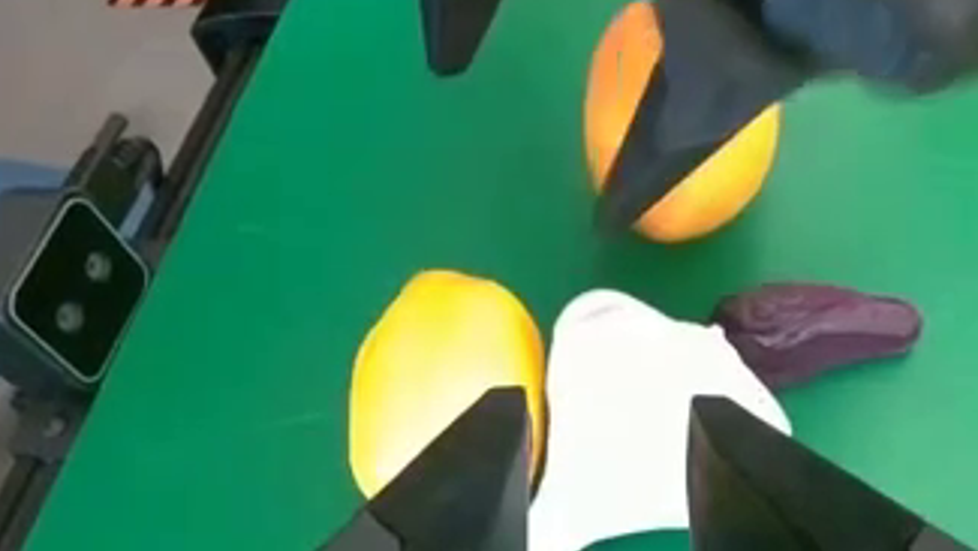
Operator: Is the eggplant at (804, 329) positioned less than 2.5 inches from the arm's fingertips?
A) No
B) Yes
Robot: A) No
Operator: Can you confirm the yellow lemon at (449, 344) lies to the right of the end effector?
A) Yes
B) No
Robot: B) No
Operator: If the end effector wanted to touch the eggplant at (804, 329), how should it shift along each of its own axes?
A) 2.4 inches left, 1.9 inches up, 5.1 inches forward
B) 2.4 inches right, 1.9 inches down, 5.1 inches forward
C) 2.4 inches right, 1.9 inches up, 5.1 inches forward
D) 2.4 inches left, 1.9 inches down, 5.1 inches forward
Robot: B) 2.4 inches right, 1.9 inches down, 5.1 inches forward
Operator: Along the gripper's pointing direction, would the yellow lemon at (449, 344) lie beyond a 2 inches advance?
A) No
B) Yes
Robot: B) Yes
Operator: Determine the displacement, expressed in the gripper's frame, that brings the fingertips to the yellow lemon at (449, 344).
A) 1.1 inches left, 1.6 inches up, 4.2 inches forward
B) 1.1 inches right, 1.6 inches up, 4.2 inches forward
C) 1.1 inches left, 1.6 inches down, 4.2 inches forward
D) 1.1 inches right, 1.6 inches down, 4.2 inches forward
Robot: C) 1.1 inches left, 1.6 inches down, 4.2 inches forward
